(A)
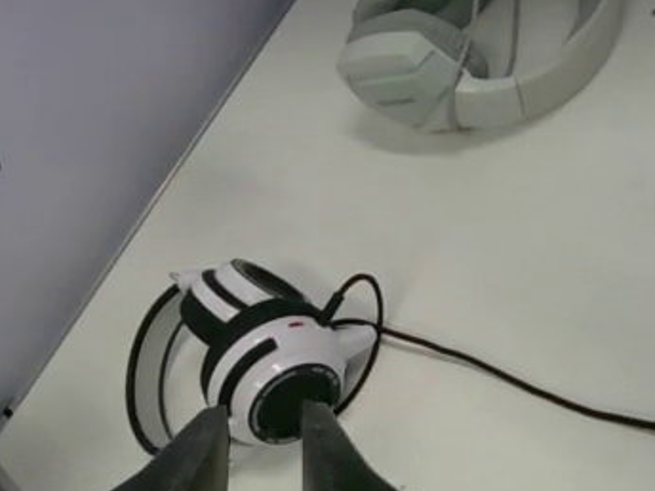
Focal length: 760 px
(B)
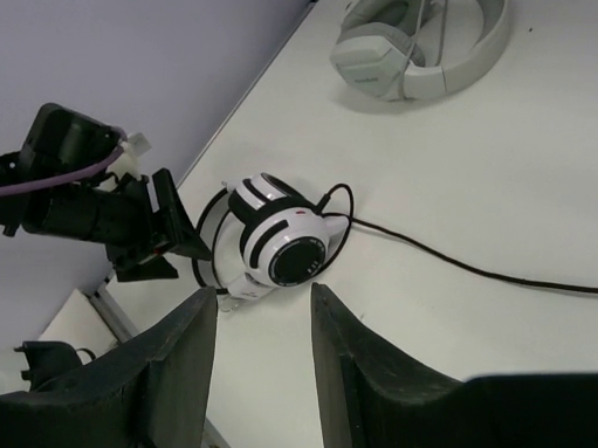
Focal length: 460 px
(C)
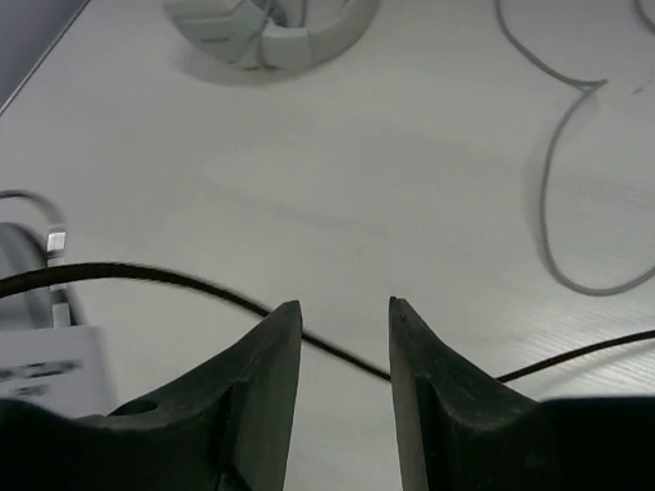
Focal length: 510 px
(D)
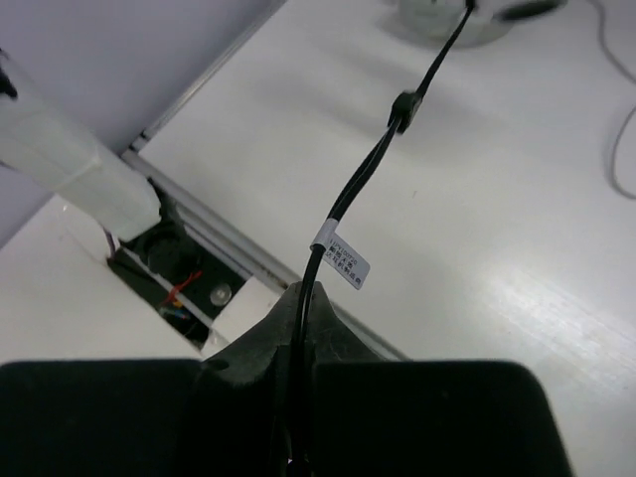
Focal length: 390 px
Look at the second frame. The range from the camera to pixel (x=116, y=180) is 461 mm.
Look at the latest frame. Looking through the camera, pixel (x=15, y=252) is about 635 mm away.
